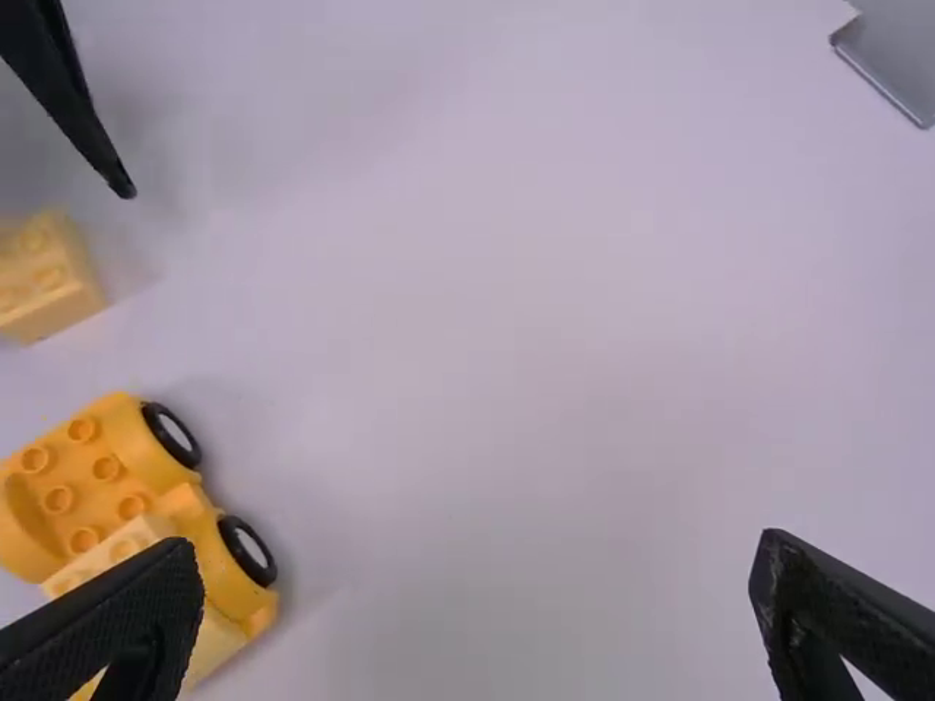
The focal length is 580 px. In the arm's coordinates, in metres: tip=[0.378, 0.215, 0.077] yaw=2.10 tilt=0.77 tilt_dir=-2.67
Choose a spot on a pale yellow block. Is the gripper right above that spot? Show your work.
Pale yellow block: at (132, 539)
Spot straight below the gripper: (455, 556)
Gap right in the picture: about -0.092 m
Gap up in the picture: about 0.005 m
Picture right, in the arm's axes = (cos(yaw), sin(yaw)) = (cos(2.10), sin(2.10)) = (-0.505, 0.863)
Picture up, in the arm's axes = (-sin(yaw), cos(yaw)) = (-0.863, -0.505)
Move = gap right * picture right + gap up * picture up = -0.092 * (-0.505, 0.863) + 0.005 * (-0.863, -0.505) = (0.042, -0.082) m
New position = tip + move = (0.378, 0.215) + (0.042, -0.082) = (0.420, 0.133) m
Distance to move = sqrt(0.042^2 + (-0.082)^2) = 0.092 m
Lined up (within 0.02 m)? 0.092 >= 0.02, so no
